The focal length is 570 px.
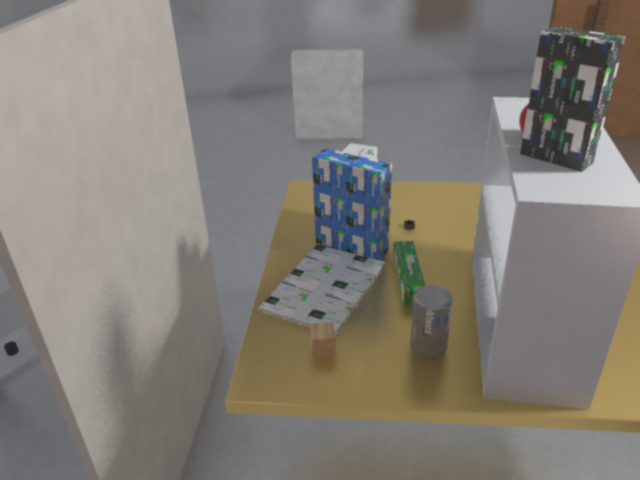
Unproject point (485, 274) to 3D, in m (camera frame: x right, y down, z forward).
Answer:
(0.345, 0.072, 1.184)

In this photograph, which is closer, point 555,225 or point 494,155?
point 555,225

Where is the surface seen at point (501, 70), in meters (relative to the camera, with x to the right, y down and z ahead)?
(1.445, -1.349, 4.525)

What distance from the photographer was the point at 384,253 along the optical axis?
1.279 metres

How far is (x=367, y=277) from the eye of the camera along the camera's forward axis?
1.198 m

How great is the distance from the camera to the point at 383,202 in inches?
47.07

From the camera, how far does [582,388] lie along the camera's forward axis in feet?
2.891

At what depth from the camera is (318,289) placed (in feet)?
3.835

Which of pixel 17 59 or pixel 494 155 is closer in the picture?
pixel 17 59

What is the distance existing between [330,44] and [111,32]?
330.9 cm

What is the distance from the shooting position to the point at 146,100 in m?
1.264

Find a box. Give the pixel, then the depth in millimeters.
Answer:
(407, 269), 1176 millimeters

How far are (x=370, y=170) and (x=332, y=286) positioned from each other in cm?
25.0

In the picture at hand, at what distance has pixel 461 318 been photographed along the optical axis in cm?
109.5

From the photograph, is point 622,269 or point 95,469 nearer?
point 622,269

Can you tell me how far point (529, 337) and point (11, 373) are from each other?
1717mm

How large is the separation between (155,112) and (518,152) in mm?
838

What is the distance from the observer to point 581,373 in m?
0.866
